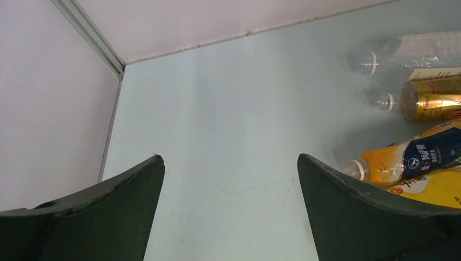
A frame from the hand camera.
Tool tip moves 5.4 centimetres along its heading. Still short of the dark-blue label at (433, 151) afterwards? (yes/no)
Yes

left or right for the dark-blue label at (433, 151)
Right

